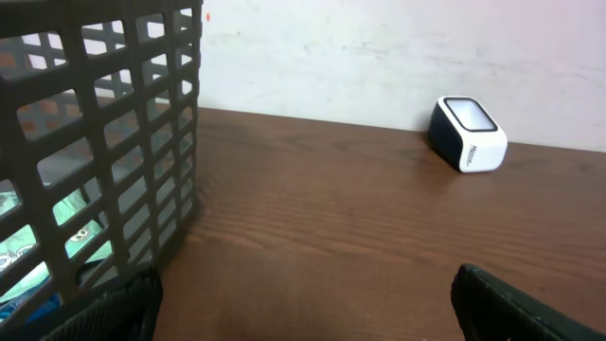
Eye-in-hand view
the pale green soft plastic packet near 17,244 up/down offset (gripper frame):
down by 7.6 centimeters
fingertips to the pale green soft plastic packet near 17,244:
25.0 centimeters
